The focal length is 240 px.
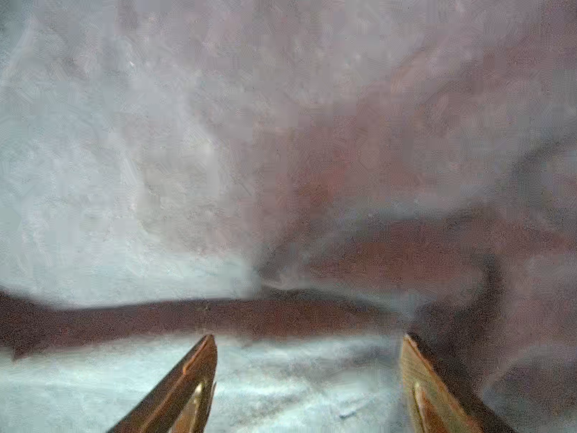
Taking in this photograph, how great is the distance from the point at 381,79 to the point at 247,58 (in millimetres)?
58

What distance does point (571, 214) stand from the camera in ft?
0.256

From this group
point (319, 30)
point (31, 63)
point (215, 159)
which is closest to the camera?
point (319, 30)

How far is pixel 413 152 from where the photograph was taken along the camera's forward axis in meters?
0.091

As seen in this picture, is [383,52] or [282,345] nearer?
[383,52]

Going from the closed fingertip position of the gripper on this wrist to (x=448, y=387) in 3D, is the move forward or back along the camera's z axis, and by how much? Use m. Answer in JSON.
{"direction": "back", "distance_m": 0.031}

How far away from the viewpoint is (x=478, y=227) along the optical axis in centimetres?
8.7

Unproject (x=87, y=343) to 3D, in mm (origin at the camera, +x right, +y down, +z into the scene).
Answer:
(-116, 69, 152)

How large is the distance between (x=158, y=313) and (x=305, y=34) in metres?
0.147

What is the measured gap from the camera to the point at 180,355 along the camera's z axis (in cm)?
13.6

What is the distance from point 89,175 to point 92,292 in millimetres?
63

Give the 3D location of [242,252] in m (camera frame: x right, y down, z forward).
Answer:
(-0.022, 0.016, 0.119)

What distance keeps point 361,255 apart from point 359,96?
61 millimetres

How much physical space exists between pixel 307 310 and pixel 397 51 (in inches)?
4.24

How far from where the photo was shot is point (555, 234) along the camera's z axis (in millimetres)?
80

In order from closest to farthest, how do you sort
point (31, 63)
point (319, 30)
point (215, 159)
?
point (319, 30) < point (215, 159) < point (31, 63)

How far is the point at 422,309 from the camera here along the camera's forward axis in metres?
0.097

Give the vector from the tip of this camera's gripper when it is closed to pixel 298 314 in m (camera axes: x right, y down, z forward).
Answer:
(-0.001, -0.006, 0.018)

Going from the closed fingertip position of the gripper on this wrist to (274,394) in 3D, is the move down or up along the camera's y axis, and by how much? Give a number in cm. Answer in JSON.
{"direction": "down", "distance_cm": 3.4}

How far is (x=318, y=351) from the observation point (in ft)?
0.366

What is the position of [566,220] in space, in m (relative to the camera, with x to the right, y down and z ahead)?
(0.099, 0.001, 0.079)

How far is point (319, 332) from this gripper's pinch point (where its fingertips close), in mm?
17

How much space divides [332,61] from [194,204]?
0.287ft

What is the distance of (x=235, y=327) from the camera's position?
4.87 inches

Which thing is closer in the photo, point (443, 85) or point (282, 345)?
point (443, 85)

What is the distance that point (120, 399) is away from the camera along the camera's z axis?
0.504 feet
